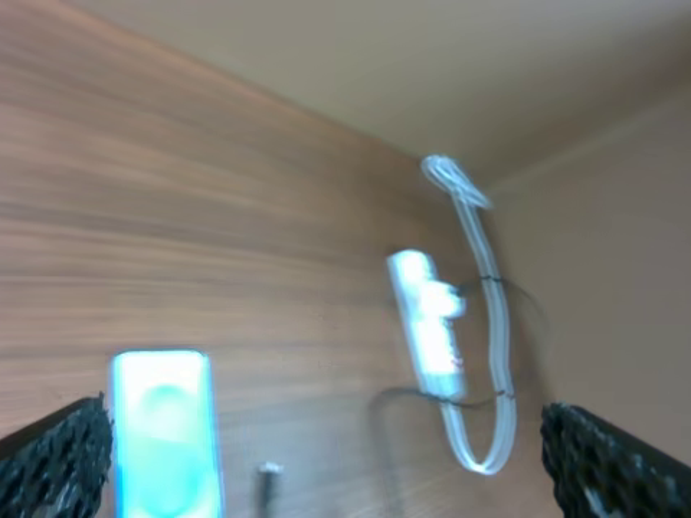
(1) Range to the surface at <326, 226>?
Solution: About 59.2 cm
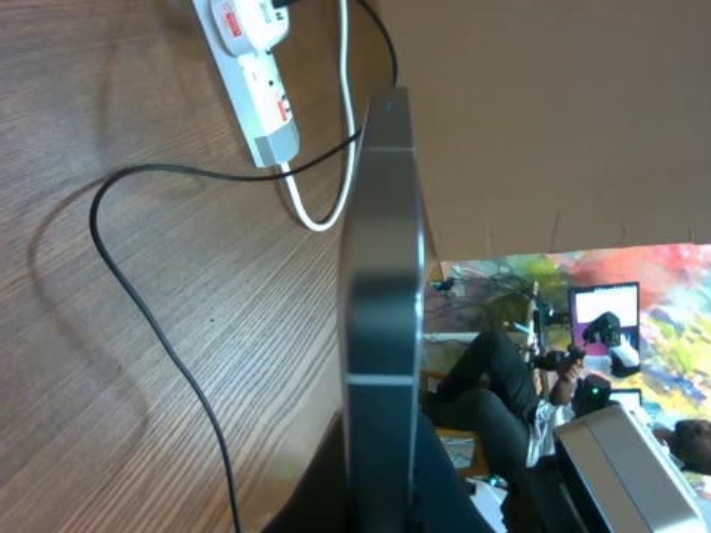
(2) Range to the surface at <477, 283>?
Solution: About 246.7 cm
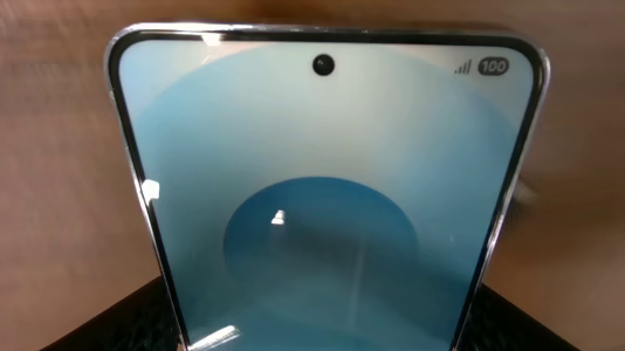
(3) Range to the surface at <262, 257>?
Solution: About 8.4 cm
